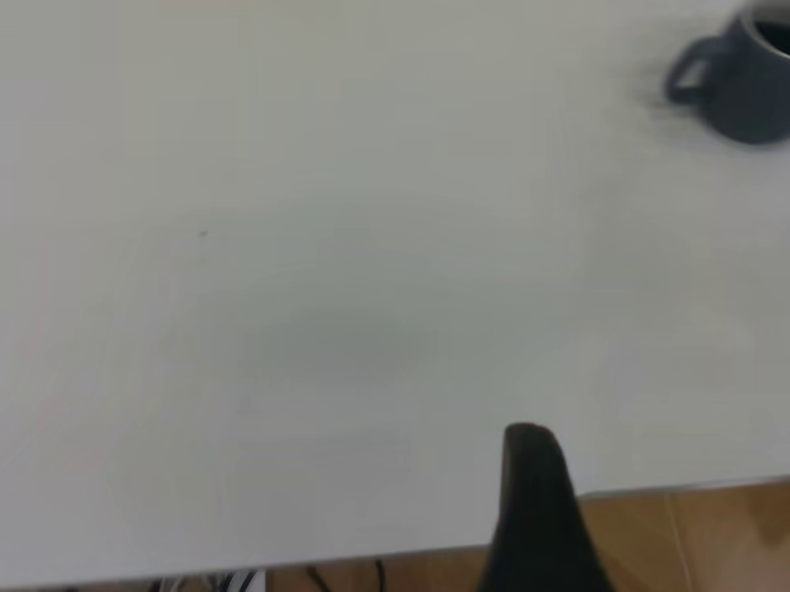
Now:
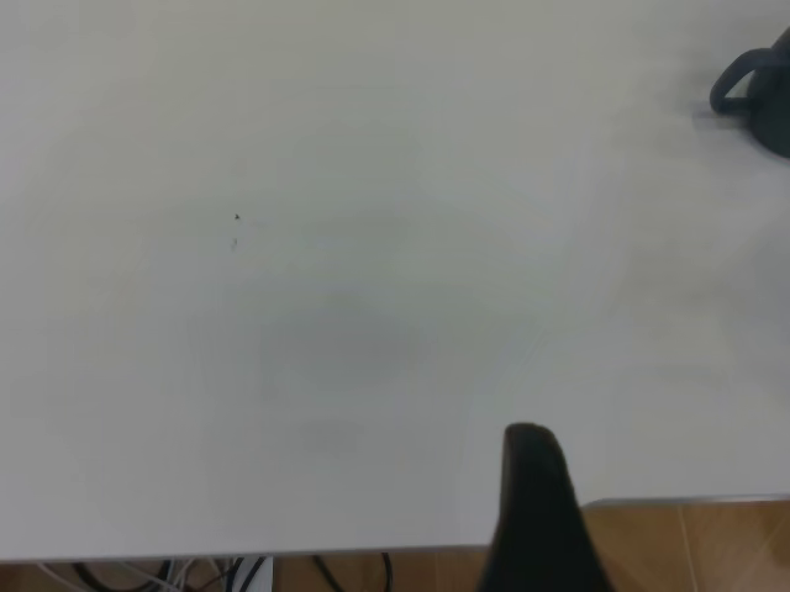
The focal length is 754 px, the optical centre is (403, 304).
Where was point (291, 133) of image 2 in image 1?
[255, 147]
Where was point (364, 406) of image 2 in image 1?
[344, 413]
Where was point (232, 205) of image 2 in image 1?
[200, 221]
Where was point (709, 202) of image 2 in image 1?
[669, 191]
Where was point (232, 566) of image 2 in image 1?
[224, 580]
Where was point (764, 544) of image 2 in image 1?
[751, 524]
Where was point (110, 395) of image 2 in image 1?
[88, 419]
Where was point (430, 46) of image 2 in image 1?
[387, 53]
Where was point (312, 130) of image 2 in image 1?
[276, 142]
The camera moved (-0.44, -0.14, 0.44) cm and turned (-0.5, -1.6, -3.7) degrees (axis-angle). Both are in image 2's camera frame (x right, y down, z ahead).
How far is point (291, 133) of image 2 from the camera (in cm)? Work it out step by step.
Match in image 1: (255, 147)
Lens distortion: small
Corrected for the turn = (255, 147) rotated by (0.5, 1.6, 3.7) degrees = (287, 132)
Parallax in x = 287 - 291 = -4 px, too small to triangulate
Estimated depth ~ 58.8 cm
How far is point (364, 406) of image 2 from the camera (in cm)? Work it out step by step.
Match in image 1: (344, 413)
Lens distortion: small
Corrected for the turn = (344, 413) rotated by (0.5, 1.6, 3.7) degrees = (359, 403)
Parallax in x = 359 - 364 = -5 px, too small to triangulate
Estimated depth ~ 49.2 cm
